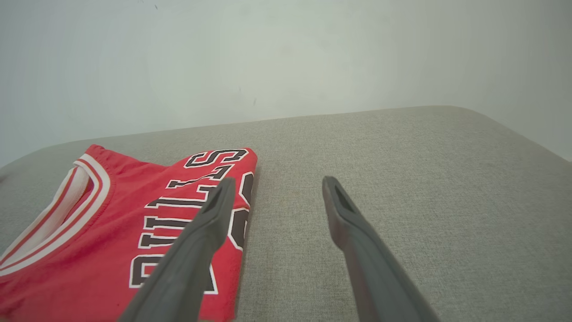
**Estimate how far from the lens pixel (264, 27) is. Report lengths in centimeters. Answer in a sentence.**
I'd estimate 49.6 cm.

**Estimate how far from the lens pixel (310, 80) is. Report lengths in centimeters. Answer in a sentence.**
I'd estimate 55.3 cm.

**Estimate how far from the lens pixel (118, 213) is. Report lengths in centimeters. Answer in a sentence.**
I'd estimate 20.0 cm.

